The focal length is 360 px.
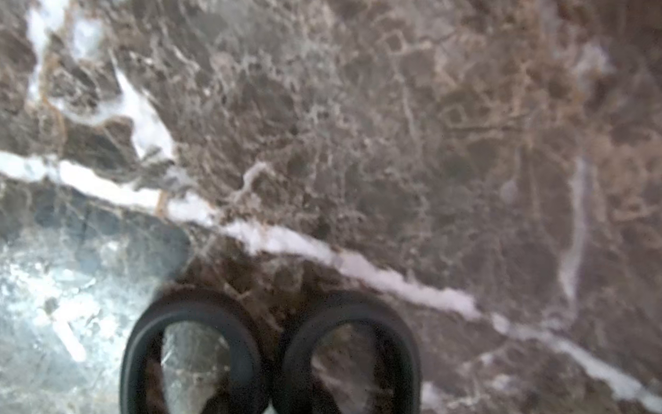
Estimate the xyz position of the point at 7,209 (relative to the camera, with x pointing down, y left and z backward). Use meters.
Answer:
(0.000, 0.077, -0.073)

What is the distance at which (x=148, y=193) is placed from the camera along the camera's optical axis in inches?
3.12

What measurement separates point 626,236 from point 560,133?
0.031 metres

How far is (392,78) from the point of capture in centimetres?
8.6

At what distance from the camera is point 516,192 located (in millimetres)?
97

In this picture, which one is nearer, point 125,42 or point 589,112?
point 125,42

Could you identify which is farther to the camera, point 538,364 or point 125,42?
point 538,364

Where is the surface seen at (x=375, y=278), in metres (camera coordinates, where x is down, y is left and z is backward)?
(0.017, -0.010, -0.094)

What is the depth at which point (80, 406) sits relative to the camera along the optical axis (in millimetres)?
85

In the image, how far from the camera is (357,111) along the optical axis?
0.086 meters

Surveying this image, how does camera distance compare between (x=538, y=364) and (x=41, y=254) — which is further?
(x=538, y=364)

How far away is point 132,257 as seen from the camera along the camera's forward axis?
8.1 centimetres

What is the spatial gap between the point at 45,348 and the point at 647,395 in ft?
0.530

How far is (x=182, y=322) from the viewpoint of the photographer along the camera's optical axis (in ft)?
0.284

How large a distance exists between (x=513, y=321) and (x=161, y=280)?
9.1 cm

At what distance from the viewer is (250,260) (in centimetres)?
8.7

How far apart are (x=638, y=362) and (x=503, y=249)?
0.050 meters

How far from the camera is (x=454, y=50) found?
3.45 inches

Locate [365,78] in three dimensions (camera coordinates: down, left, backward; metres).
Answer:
(-0.027, -0.007, -0.085)

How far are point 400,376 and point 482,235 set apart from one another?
39mm

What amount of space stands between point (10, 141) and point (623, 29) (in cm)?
13.9
